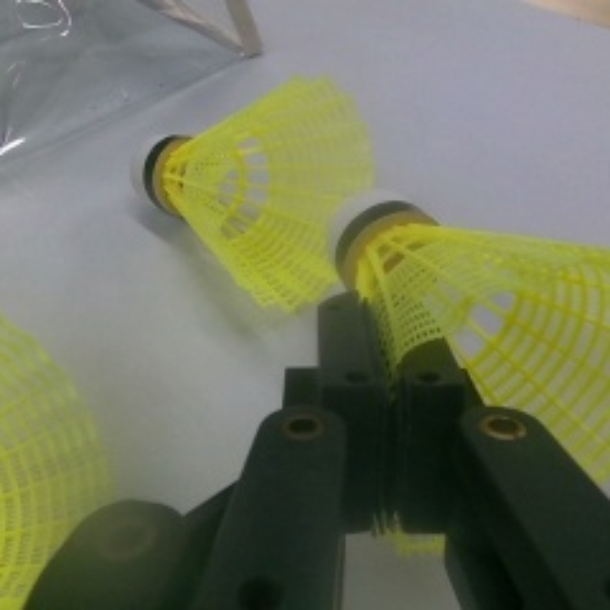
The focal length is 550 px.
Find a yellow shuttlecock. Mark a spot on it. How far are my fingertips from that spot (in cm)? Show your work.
Where the fingertips would meet: pixel (363, 336), depth ≈ 11.2 cm
Yellow shuttlecock: pixel (257, 179), depth ≈ 18.4 cm
Forward = object depth − fingertip depth = 18.4 − 11.2 = 7.2 cm
Right of the fingertips ≈ -3.0 cm
Down from the fingertips ≈ -4.8 cm
Distance = √(forward² + right² + down²) = √(7.2² + (-3.0)² + (-4.8)²) = 9.2 cm
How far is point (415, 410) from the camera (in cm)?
7.7
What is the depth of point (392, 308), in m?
0.100
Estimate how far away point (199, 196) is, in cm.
17.4
